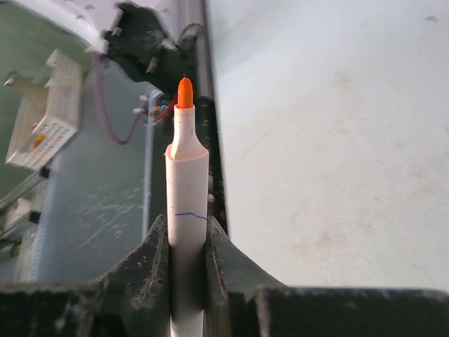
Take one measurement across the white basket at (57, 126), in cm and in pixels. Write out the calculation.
True size ≈ 33.4 cm
Opposite edges: (35, 169), (64, 53)
Apparent size = √((64 − 35)² + (169 − 53)²) = 120 px
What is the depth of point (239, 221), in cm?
38.7
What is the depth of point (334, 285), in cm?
29.0
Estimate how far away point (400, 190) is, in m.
0.281
